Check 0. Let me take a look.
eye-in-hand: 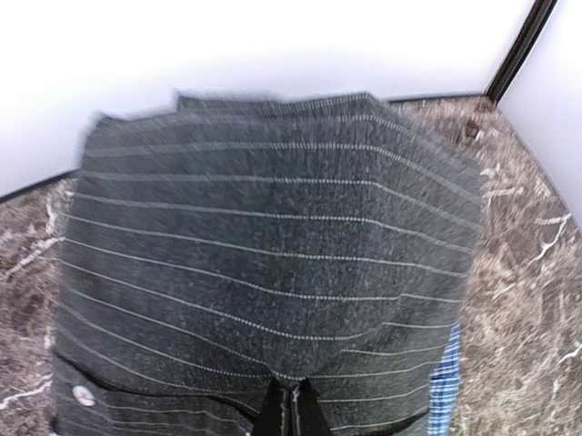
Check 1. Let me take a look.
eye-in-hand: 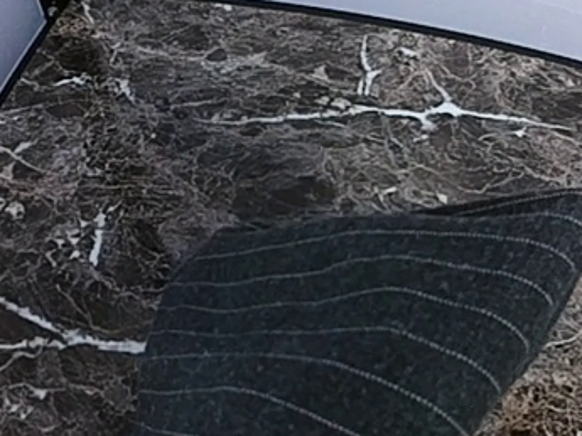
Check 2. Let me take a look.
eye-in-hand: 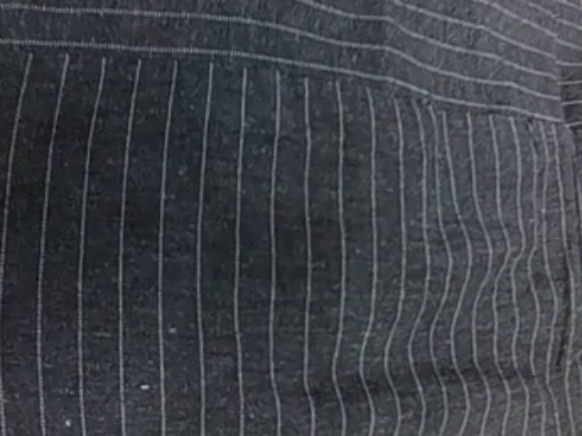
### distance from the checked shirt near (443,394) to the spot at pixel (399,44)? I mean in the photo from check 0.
46.5 centimeters.

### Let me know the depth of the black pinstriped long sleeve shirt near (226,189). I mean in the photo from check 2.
17.9 centimeters.

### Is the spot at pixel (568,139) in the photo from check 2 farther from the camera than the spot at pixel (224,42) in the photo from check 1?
No.

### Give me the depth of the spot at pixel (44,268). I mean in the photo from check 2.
15.4 centimeters.

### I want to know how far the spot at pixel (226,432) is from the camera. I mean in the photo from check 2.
17.1 centimeters.

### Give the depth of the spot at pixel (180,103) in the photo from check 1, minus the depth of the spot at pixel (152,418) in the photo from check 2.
26.6 centimeters.

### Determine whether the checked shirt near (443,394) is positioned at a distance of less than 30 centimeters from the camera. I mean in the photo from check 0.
Yes.

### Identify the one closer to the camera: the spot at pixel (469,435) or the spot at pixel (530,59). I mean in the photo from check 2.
The spot at pixel (469,435).

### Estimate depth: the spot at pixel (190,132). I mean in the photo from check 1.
41.4 centimeters.

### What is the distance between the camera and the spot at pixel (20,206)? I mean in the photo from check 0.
36.1 centimeters.

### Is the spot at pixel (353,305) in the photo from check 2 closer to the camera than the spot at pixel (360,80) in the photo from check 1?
Yes.

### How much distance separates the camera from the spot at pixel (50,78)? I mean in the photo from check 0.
28.2 centimeters.

